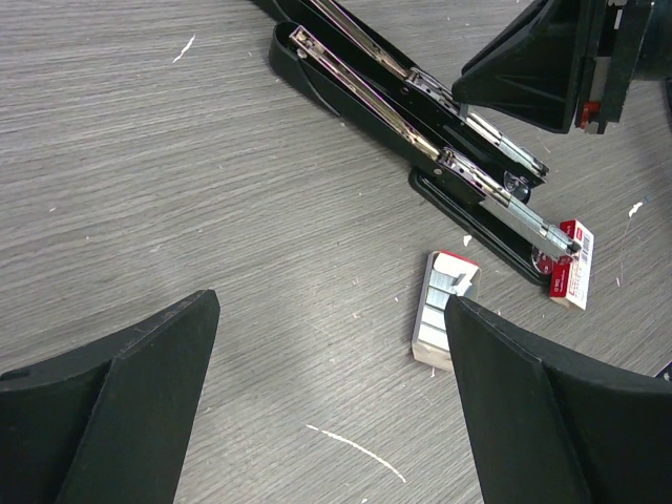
Would you say the red-and-white box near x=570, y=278 is left or right of the gripper? Hmm, right.
What's the z-distance of the red-and-white box from the camera (centimetres)? That's 33.2 cm.
